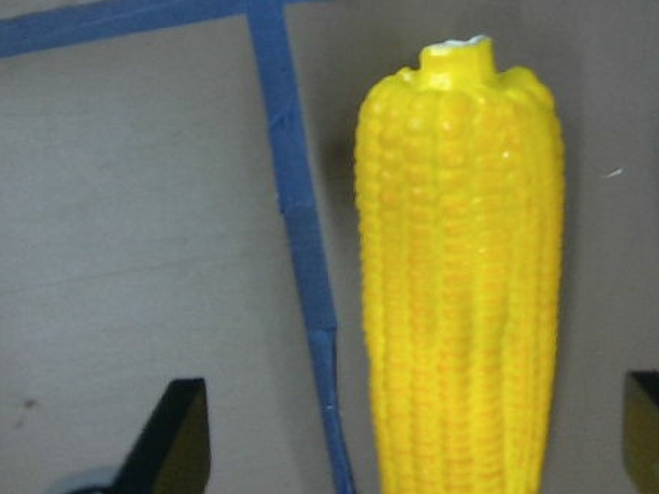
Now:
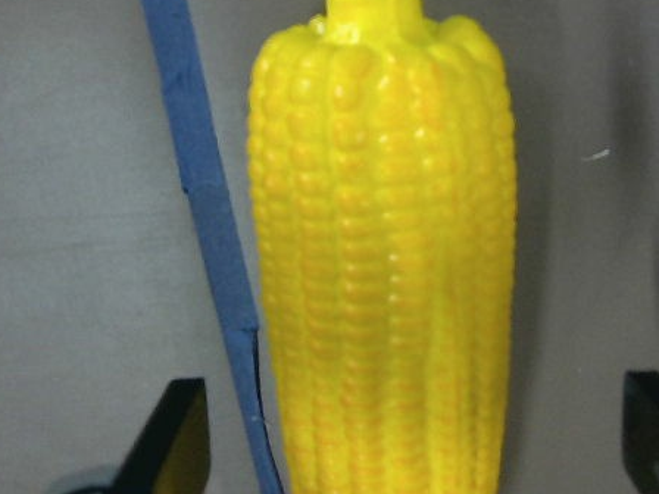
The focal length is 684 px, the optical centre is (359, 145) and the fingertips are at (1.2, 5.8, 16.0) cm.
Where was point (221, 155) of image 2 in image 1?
[312, 181]
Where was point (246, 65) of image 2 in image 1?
[339, 108]
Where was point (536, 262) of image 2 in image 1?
[572, 259]
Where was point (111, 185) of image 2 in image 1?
[220, 209]
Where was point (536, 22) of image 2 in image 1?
[564, 70]
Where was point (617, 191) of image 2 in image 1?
[628, 202]
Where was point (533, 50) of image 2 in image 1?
[563, 92]
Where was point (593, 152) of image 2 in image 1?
[610, 171]
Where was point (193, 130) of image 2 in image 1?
[290, 161]
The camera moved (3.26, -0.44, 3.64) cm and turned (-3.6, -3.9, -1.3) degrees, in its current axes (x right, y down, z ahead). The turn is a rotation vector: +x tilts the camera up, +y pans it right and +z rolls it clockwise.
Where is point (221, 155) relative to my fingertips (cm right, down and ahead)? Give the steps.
Match in image 1: (312, 181)
Lens distortion: small
Corrected for the turn = (312, 181) rotated by (3.6, 3.9, 1.3) degrees = (358, 137)
Disparity in x = 358 − 221 = 137 px
Pixels from centre = 358 − 359 = -1 px
Depth = (focal length × move right − pixels from centre × move ahead) / disparity = (684 × 3.26 − (-1) × 3.64) / 137 = (2229.84 − (-3.64)) / 137 = 2233.48 / 137 = 16.3 cm
Right of the camera = (x − centre x) × depth / focal length = (221 − 359) × 16.3 / 684 = -3.3 cm
Down from the camera = (y − centre y) × depth / focal length = (155 − 145) × 16.3 / 684 = 0.2 cm
Offset = (right, down, depth) − fingertips = (-3.3, 0.2, 16.3) − (1.2, 5.8, 16.0) = (-4.5, -5.6, 0.3) cm
If I closed now, would that point be between the fingertips? no
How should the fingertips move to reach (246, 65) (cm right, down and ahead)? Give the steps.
Match in image 1: (339, 108)
Lens distortion: small
Corrected for the turn = (339, 108) rotated by (3.6, 3.9, 1.3) degrees = (387, 65)
Disparity in x = 387 − 246 = 141 px
Pixels from centre = 387 − 359 = 28 px
Depth = (focal length × move right − pixels from centre × move ahead) / disparity = (684 × 3.26 − 28 × 3.64) / 141 = (2229.84 − 101.92) / 141 = 2127.92 / 141 = 15.1 cm
Right of the camera = (x − centre x) × depth / focal length = (246 − 359) × 15.1 / 684 = -2.5 cm
Down from the camera = (y − centre y) × depth / focal length = (65 − 145) × 15.1 / 684 = -1.8 cm
Offset = (right, down, depth) − fingertips = (-2.5, -1.8, 15.1) − (1.2, 5.8, 16.0) = (-3.7, -7.6, -0.9) cm
If I closed now, would that point be between the fingertips? no
